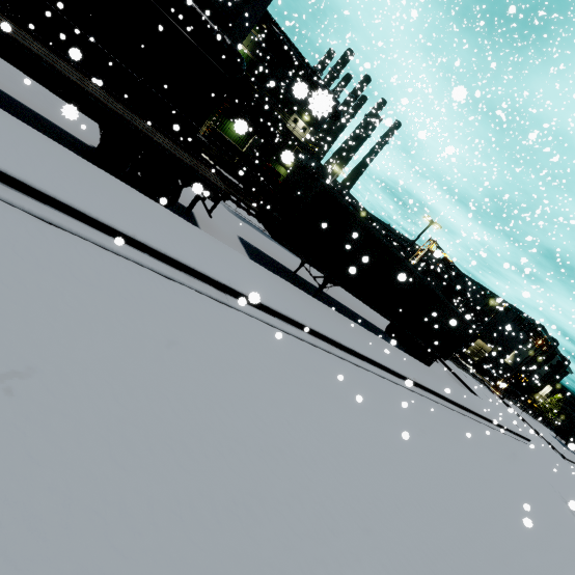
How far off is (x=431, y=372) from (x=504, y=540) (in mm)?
11158

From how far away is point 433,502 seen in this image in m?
6.45

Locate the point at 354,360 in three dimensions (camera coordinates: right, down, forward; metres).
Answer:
(2.08, 2.23, 10.28)

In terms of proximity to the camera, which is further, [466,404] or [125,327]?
[466,404]

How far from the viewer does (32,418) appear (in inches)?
110

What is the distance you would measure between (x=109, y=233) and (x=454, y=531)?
8128 millimetres

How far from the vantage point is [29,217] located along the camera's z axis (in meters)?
4.89

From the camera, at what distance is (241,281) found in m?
8.22

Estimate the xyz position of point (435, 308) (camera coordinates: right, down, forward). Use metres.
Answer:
(8.06, 1.12, 17.90)

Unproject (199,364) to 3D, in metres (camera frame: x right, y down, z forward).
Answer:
(-1.26, 1.10, 4.87)

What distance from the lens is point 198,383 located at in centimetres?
452

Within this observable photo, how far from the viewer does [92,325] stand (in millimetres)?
4037

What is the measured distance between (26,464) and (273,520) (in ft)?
7.74

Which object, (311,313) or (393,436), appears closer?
(393,436)

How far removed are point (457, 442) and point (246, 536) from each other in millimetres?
10360

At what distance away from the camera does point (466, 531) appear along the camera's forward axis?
21.1 ft

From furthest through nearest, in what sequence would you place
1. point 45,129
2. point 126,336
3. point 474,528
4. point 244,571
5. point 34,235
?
1. point 45,129
2. point 474,528
3. point 34,235
4. point 126,336
5. point 244,571

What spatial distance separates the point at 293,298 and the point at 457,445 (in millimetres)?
7186

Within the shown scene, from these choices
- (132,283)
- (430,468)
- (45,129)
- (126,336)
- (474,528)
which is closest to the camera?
(126,336)

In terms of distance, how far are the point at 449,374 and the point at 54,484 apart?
30.4 metres

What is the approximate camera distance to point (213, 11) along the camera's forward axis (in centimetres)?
1970

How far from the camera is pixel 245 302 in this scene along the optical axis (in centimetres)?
414

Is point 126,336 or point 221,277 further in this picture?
point 221,277
